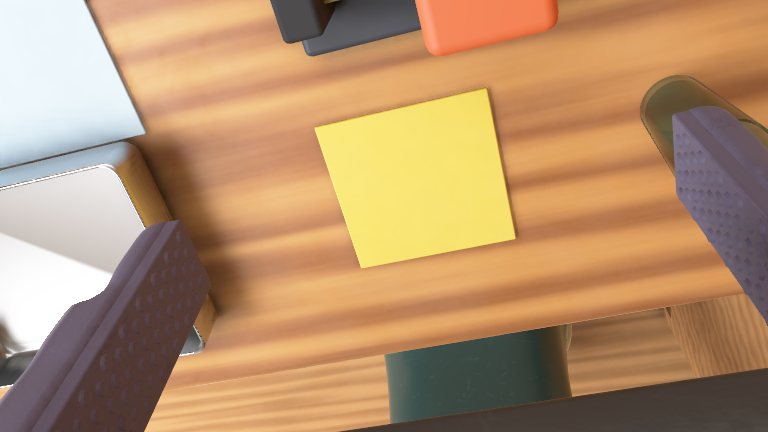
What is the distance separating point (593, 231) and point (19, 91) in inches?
17.70

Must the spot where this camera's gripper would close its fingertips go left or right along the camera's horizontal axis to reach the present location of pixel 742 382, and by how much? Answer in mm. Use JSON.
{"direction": "right", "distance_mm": 24}

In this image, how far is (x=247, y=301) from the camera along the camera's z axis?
0.581m

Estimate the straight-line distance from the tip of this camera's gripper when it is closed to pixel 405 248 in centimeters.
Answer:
39.1

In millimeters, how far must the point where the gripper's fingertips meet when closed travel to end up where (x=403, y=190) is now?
364

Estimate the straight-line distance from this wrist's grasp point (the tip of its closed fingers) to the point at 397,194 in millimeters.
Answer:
366

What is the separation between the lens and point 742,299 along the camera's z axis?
0.957 m

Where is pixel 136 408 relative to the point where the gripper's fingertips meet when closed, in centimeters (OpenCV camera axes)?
(-5.4, 3.8, -2.9)

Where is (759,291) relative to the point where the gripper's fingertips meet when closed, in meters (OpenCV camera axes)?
(0.052, 0.014, -0.045)

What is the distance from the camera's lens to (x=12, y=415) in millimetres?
105

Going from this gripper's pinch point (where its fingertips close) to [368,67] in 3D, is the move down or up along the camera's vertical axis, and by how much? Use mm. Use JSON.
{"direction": "up", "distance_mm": 103}

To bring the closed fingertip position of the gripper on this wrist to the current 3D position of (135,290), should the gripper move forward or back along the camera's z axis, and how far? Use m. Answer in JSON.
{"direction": "back", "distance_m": 0.020}

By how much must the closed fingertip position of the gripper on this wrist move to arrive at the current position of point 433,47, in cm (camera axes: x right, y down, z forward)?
(1.7, -8.5, 19.4)

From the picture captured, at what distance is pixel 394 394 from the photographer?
99.6cm

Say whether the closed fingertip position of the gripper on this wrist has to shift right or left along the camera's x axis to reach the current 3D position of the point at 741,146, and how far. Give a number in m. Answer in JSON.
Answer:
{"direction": "right", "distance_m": 0.055}

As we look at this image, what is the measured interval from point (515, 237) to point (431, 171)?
0.090 metres

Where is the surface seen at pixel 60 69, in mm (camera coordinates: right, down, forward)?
(-234, -106, 480)

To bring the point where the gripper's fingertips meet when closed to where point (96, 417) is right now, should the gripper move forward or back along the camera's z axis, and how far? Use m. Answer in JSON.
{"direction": "back", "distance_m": 0.041}

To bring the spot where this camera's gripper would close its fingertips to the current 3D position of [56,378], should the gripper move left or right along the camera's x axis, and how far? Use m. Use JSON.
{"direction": "left", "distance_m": 0.063}

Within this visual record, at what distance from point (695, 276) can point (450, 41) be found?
33.1cm
